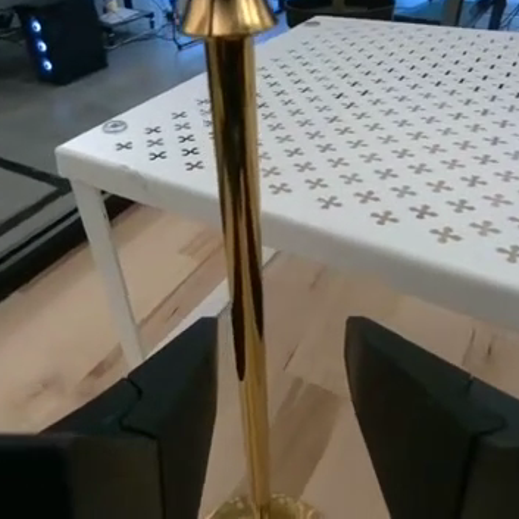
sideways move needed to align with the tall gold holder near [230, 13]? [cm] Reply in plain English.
The off-center distance of the tall gold holder near [230, 13] from the gripper centerline is 1.1 centimetres to the left.
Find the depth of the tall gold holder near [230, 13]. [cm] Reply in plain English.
The scene depth at the tall gold holder near [230, 13] is 5.2 centimetres.
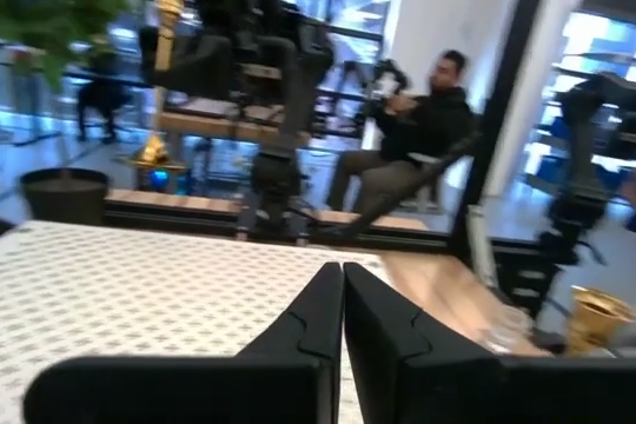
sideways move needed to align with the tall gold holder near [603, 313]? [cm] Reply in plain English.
The off-center distance of the tall gold holder near [603, 313] from the gripper centerline is 17.0 centimetres to the right.
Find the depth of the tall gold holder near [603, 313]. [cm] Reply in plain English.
The scene depth at the tall gold holder near [603, 313] is 23.1 centimetres.
